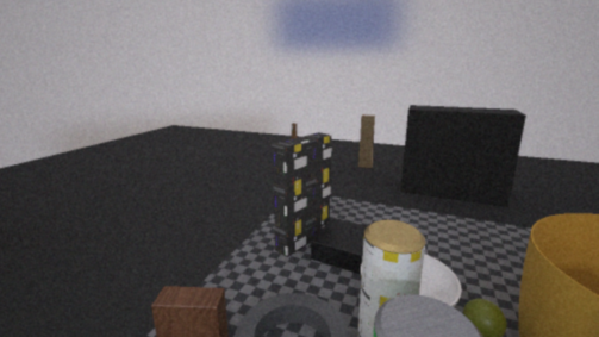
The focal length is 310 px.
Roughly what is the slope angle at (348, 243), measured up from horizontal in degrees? 0°
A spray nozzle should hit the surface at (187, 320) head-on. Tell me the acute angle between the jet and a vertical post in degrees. 90°
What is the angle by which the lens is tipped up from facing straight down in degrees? 71°
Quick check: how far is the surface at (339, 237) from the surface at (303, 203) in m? 0.074 m
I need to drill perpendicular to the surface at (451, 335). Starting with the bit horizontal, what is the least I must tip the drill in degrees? 90°
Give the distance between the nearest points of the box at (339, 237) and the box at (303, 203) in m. 0.007 m
